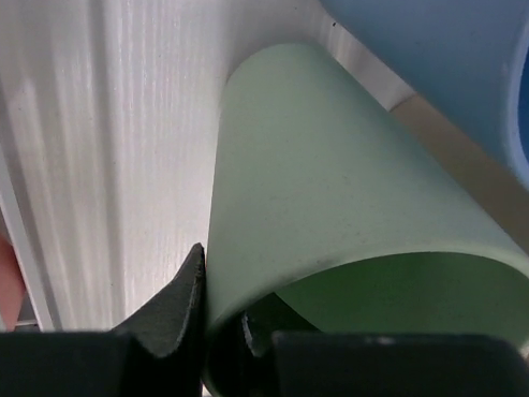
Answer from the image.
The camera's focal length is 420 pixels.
The blue cup at (464, 14) is fixed in place; which horizontal direction should the green cup at (337, 220) be shifted to reach it?
Answer:
right
For reaching the green cup at (337, 220), does the blue cup at (464, 14) go up or down in the picture?
Answer:
down
